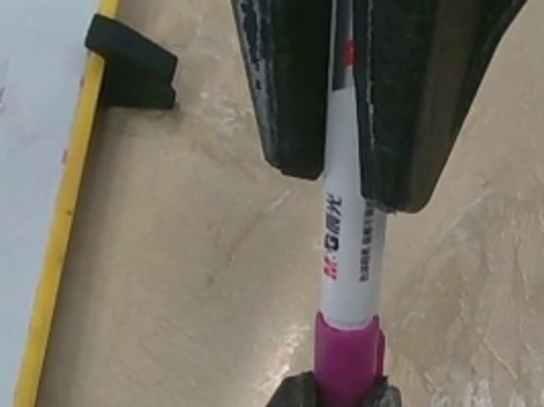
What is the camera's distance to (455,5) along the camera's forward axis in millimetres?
92

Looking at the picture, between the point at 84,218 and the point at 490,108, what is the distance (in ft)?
0.499

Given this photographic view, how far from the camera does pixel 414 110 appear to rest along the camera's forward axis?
98mm

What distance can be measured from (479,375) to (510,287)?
3.3 centimetres

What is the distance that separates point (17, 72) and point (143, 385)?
107 millimetres

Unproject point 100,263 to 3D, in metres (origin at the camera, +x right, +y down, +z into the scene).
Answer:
(-0.057, 0.021, 0.280)

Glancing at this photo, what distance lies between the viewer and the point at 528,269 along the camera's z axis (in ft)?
0.875

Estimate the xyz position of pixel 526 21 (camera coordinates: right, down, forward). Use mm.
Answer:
(101, -72, 311)

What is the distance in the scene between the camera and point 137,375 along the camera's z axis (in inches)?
10.31

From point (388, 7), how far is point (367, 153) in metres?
0.022

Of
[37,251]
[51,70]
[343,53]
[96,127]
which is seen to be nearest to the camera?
[343,53]

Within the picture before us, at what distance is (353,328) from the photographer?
5.14 inches

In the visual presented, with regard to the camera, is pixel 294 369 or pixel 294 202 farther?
pixel 294 202

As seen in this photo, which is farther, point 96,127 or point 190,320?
point 96,127

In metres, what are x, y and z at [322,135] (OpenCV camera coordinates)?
(0.008, -0.010, 0.116)

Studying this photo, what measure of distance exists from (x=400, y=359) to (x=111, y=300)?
0.324 feet

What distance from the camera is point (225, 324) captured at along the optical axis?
26.7cm

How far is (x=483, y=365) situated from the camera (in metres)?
0.253

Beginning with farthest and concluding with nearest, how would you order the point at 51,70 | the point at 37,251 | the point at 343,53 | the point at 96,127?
the point at 96,127 > the point at 51,70 > the point at 37,251 > the point at 343,53

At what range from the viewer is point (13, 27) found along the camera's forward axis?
271mm

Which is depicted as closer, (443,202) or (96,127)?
(443,202)

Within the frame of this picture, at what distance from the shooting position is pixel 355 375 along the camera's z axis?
13.5cm

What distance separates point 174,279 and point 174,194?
0.032 metres
